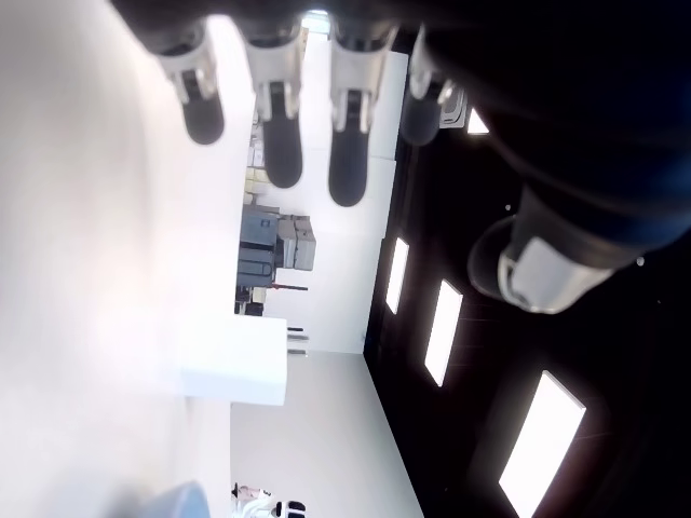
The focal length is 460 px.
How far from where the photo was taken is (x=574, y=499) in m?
1.456
